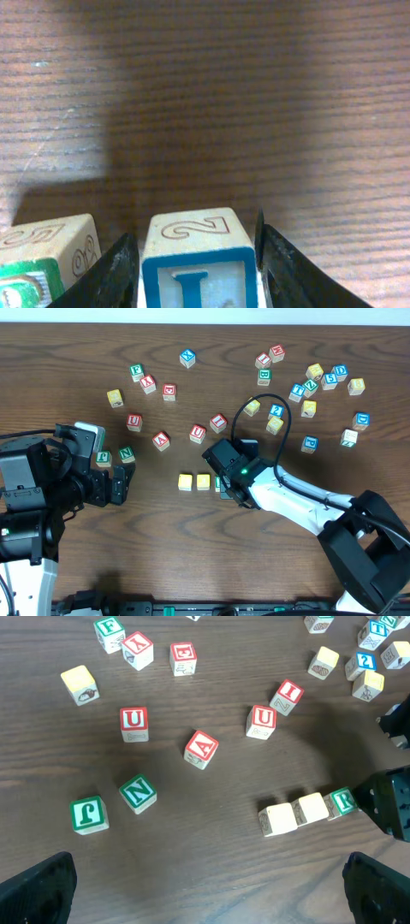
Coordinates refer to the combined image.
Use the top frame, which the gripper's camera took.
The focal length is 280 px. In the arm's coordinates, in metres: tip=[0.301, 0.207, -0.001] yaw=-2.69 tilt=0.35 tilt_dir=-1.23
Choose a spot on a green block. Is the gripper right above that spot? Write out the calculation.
Green block: pixel (15, 269)
Where the gripper would land: (191, 254)
Error right in the picture ≈ -0.045 m
Error up in the picture ≈ 0.008 m, after correcting for the viewing angle (in raw pixels, the point is below the landing spot)
Picture right, in the arm's axes = (cos(yaw), sin(yaw)) = (cos(-2.69), sin(-2.69)) = (-0.900, -0.436)
Picture up, in the arm's axes = (-sin(yaw), cos(yaw)) = (0.436, -0.900)
Move = error right · picture right + error up · picture up = -0.045 · (-0.900, -0.436) + 0.008 · (0.436, -0.900) = (0.044, 0.012) m
Target = tip + move = (0.301, 0.207) + (0.044, 0.012) = (0.345, 0.219) m
Length of the move = √(0.044² + 0.012²) = 0.046 m
Lined up (within 0.02 m)? 0.046 ≥ 0.02, so no
